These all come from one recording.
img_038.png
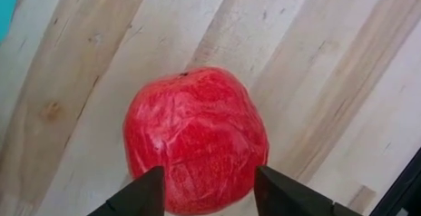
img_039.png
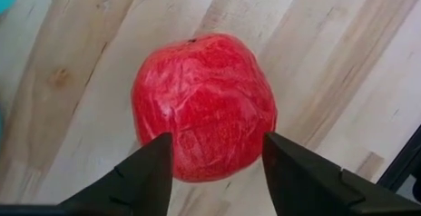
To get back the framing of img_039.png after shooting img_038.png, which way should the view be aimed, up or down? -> down
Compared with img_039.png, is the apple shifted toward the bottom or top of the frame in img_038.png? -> bottom
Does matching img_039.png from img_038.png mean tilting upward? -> no
